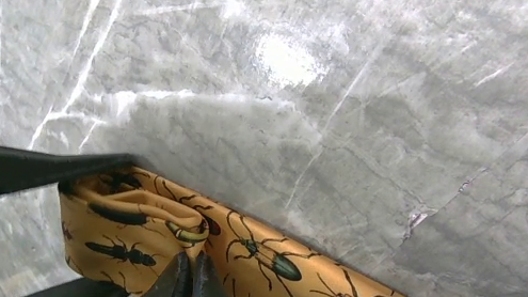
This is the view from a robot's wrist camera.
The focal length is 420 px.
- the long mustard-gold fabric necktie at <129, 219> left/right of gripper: left
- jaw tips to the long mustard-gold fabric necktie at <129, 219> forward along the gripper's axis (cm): 1.3
